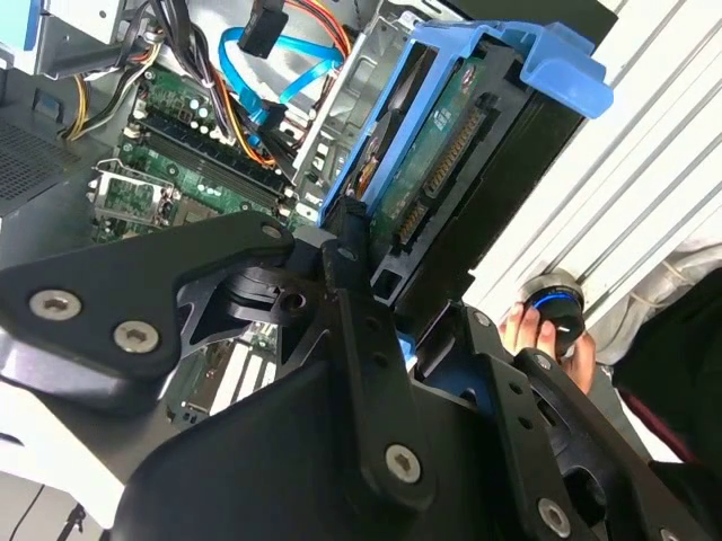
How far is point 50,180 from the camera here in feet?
1.126

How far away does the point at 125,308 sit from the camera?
71 mm

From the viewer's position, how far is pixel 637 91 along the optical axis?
1.272 feet

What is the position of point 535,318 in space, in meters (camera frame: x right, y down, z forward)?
(0.184, 0.052, 0.465)

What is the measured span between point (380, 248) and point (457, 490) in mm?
73

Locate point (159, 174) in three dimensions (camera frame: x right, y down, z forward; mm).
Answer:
(-188, -89, 421)

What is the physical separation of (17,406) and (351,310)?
56mm

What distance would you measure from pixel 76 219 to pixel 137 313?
1.368 ft

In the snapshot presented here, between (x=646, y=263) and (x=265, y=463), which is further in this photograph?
(x=646, y=263)

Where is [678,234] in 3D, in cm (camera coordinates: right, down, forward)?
(33.1, -3.5, 45.8)

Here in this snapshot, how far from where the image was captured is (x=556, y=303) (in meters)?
0.461

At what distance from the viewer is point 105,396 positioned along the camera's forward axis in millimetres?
62

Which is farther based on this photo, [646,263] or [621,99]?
[646,263]

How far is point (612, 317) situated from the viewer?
0.755 meters

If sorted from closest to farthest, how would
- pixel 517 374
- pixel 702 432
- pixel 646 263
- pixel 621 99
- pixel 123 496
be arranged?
pixel 123 496 → pixel 517 374 → pixel 621 99 → pixel 646 263 → pixel 702 432

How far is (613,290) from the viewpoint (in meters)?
0.497

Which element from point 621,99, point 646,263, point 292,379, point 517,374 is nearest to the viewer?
point 292,379

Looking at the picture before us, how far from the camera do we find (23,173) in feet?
1.097

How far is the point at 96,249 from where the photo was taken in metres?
0.078

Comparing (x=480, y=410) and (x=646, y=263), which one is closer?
(x=480, y=410)

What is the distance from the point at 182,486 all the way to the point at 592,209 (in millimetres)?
478

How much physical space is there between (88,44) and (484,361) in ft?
1.008
